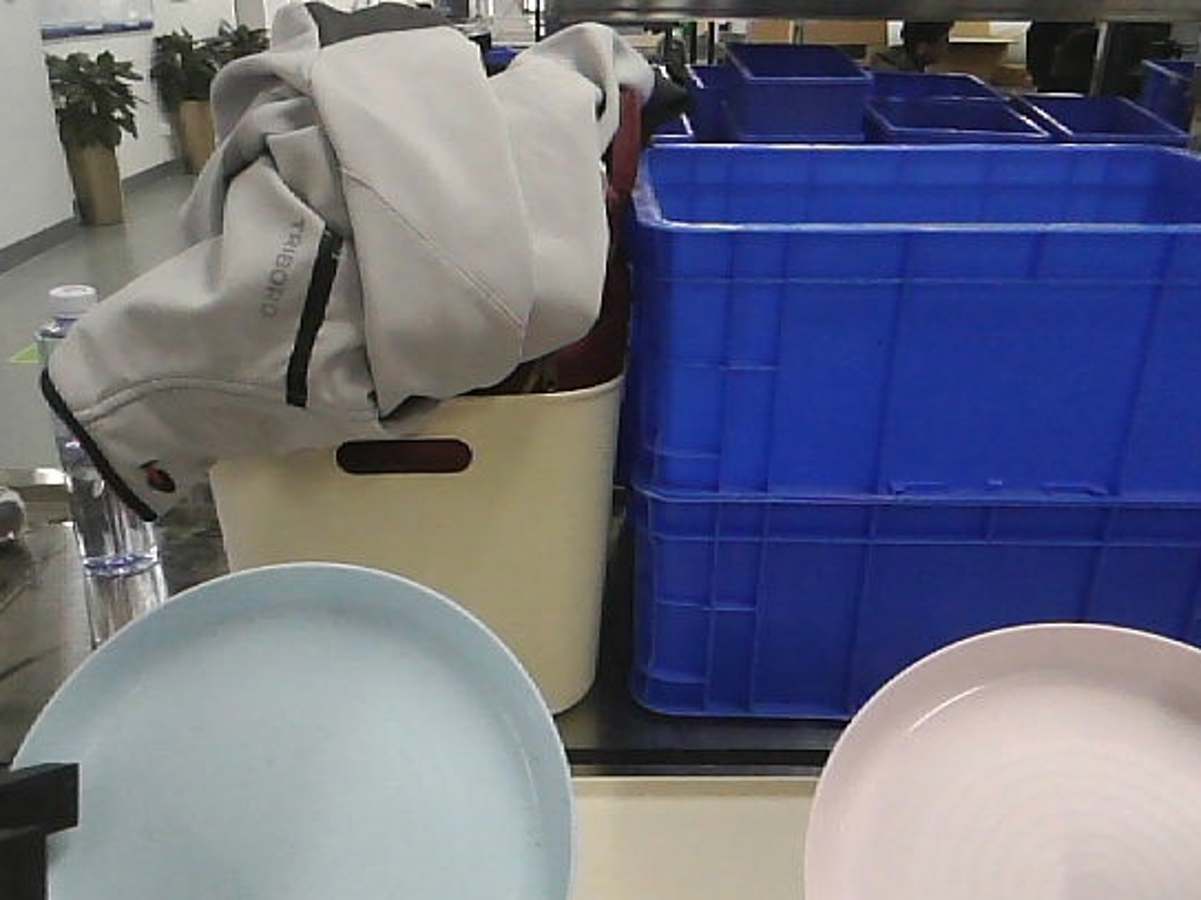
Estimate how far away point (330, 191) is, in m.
0.50
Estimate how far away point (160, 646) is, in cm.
38.1
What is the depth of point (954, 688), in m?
0.40
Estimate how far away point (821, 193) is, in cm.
86.4
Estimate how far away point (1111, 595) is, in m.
0.68
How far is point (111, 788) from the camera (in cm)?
36.9
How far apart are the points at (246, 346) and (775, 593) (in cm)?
35.3
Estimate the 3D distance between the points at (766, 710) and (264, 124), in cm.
45.8
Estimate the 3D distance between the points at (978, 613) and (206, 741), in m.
0.50
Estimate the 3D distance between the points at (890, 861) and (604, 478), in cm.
32.5
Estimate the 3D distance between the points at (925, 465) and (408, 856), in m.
0.41
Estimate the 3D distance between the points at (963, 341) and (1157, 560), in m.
0.19
